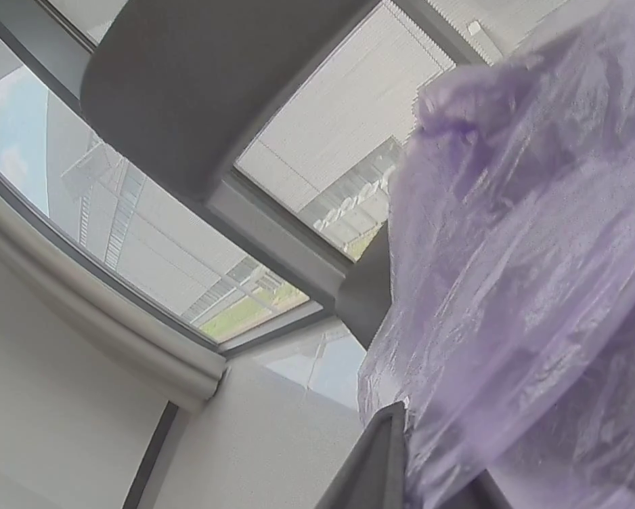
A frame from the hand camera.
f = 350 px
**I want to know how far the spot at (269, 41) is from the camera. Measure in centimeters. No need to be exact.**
32 cm

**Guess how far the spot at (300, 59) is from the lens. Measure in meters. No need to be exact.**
0.33 m

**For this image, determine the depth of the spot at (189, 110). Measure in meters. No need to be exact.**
0.32 m

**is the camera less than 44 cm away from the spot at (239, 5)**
Yes

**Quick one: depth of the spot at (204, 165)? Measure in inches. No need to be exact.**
13 in

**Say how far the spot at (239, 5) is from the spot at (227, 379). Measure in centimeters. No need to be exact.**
202 cm

